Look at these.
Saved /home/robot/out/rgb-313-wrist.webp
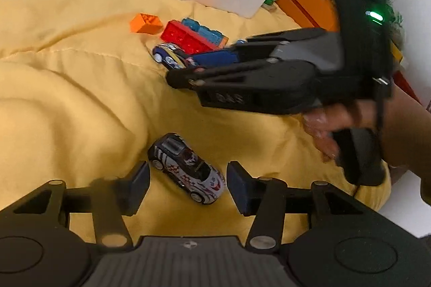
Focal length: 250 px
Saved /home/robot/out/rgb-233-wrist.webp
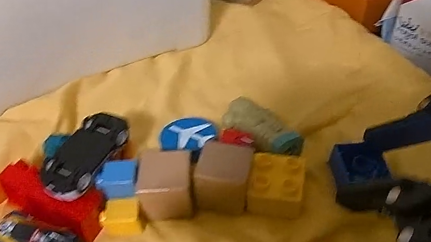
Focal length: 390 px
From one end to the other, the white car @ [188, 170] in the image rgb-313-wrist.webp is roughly 5.9 centimeters.
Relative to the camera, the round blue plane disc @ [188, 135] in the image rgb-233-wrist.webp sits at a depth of 24.5 centimeters.
